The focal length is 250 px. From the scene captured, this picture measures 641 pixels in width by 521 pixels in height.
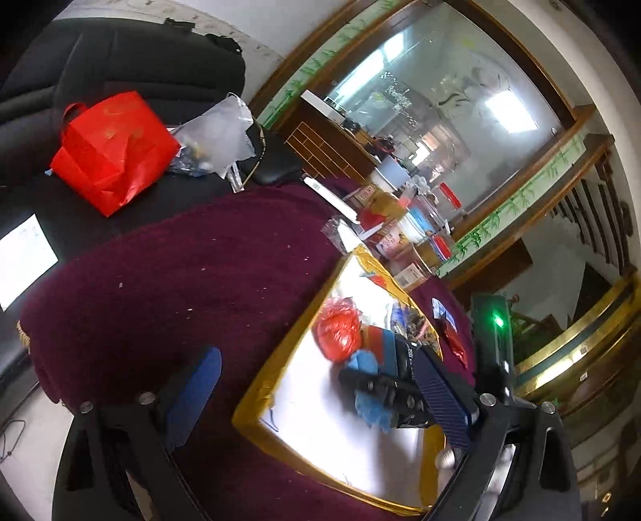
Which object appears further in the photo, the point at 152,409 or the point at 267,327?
the point at 267,327

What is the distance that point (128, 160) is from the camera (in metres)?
0.39

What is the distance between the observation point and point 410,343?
30.8 centimetres

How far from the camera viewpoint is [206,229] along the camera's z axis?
221mm

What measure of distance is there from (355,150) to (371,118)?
321mm

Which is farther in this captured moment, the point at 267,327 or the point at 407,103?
the point at 407,103

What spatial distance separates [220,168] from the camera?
807mm

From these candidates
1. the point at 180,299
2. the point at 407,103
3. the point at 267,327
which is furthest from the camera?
the point at 407,103

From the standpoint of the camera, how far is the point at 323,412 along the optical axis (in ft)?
0.62

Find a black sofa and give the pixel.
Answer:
(132, 64)

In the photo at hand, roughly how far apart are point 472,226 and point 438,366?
1460 mm

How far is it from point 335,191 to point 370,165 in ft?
2.63

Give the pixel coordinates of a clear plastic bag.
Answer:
(220,132)

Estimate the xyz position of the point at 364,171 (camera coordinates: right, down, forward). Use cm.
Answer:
(25.9, -55.8, 121.8)

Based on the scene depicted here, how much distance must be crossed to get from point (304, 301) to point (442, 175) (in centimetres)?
139.5

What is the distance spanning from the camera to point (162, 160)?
0.51 m

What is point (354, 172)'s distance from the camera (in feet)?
4.08

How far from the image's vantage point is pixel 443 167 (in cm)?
122.6

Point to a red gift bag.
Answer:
(112,148)

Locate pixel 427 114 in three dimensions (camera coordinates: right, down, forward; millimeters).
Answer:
(655, -952, 1117)
